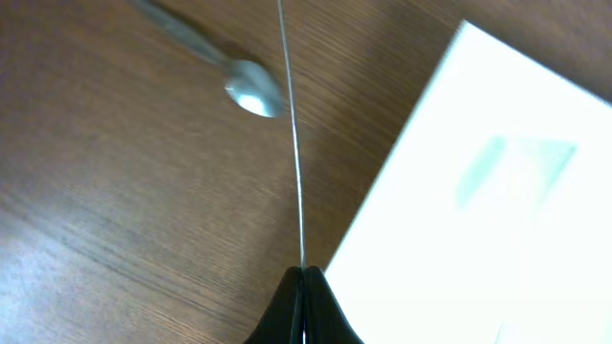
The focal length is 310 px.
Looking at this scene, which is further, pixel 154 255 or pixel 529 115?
pixel 154 255

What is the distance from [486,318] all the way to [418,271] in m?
0.065

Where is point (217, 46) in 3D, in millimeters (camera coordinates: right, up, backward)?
(-61, 86, -211)

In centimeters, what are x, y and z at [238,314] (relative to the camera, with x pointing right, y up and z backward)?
(-5.2, -10.8, -23.5)

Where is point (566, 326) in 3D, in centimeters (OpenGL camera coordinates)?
(18.9, -11.2, -22.4)

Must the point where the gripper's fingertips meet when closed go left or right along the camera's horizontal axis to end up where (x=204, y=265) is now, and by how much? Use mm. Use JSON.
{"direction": "left", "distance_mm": 75}

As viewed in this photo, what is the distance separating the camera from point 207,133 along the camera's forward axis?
0.716ft

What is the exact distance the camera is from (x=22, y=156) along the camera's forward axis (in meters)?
0.220

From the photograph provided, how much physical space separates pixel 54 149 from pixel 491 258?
0.326 metres

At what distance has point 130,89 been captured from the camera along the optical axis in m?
0.214

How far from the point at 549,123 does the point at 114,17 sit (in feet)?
0.987

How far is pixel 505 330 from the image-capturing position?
0.233 metres

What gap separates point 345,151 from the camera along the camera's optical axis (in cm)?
22.0

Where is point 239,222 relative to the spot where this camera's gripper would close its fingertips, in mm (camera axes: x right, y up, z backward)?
(-48, -2, -131)

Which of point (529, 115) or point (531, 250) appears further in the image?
point (531, 250)

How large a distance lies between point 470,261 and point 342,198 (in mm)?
105

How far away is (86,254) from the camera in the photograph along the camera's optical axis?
0.228 metres

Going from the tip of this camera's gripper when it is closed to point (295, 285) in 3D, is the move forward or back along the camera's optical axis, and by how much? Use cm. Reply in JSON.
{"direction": "back", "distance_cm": 1.7}

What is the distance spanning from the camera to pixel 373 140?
0.719 feet

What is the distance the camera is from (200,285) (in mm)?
232

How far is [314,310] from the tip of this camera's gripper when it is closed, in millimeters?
30

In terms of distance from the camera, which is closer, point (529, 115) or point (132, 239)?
point (529, 115)

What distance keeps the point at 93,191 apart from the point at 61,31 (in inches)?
4.41

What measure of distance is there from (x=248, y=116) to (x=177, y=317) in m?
0.162

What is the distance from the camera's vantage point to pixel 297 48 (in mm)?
211
